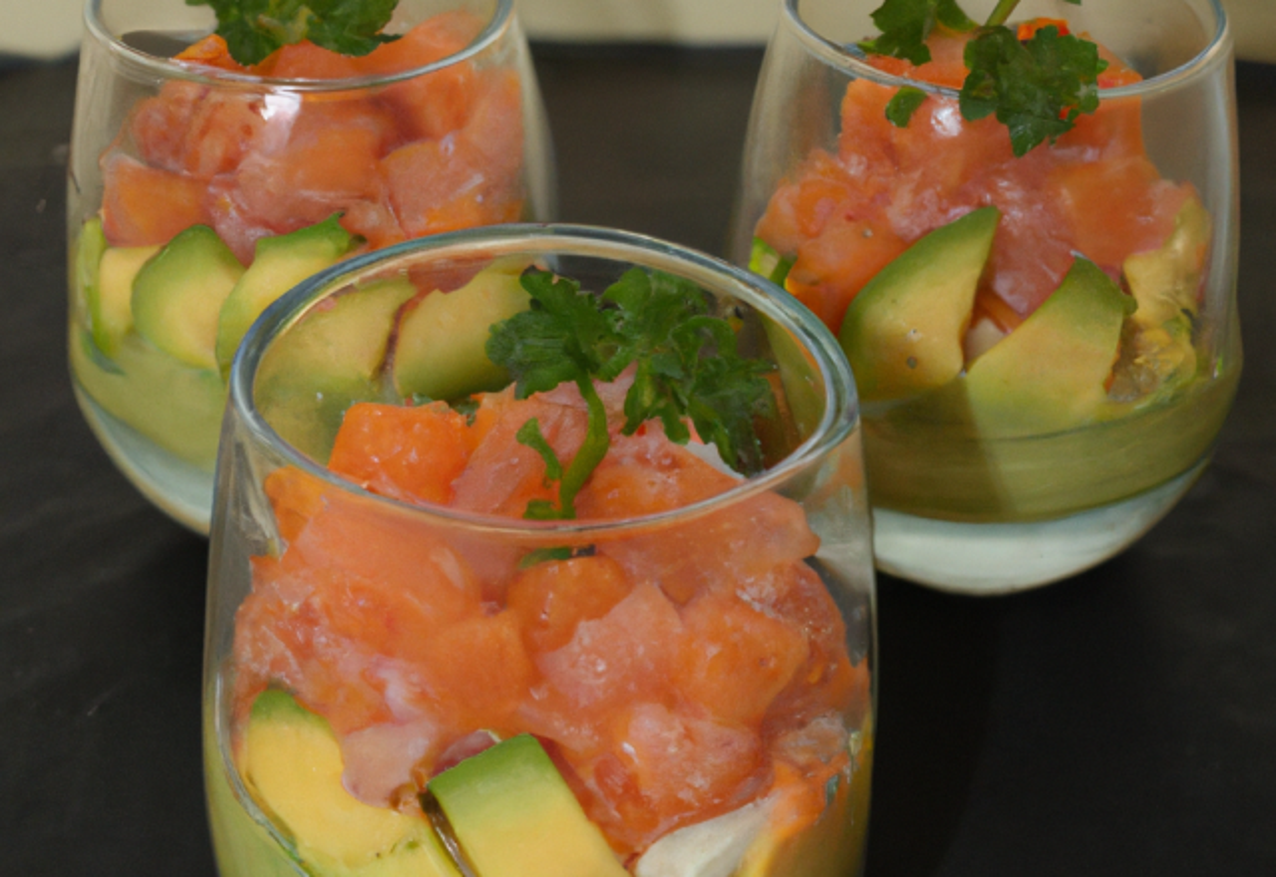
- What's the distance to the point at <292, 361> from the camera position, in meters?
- Depth: 0.234 meters.
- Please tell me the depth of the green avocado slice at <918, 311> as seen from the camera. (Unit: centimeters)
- It's 27.3 centimeters away.
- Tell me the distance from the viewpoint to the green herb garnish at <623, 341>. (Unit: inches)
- 9.2 inches from the camera.
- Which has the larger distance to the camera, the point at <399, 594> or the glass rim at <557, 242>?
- Farther: the glass rim at <557, 242>
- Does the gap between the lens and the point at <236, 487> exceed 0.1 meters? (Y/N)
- Y
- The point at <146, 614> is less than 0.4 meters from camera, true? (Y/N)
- Y
